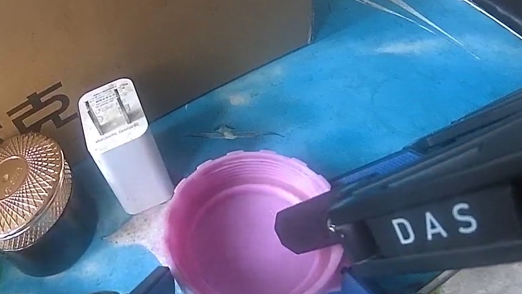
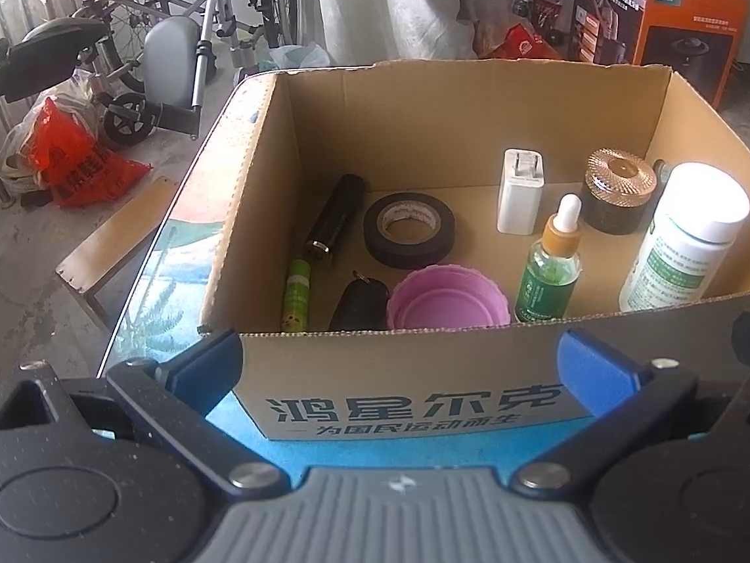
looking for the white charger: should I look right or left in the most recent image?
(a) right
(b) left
a
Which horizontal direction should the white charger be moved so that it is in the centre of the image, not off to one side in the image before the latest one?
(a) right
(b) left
a
